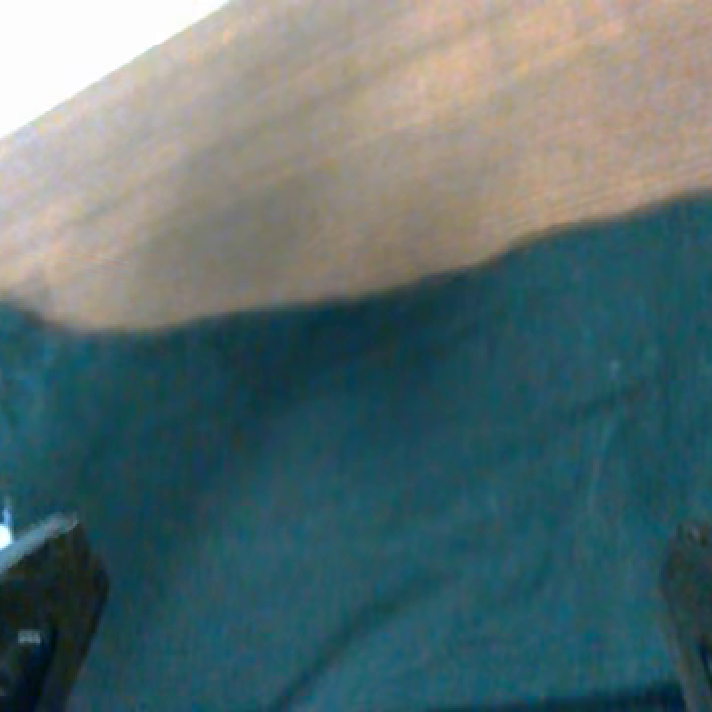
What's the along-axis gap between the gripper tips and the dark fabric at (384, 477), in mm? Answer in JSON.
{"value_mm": 175}
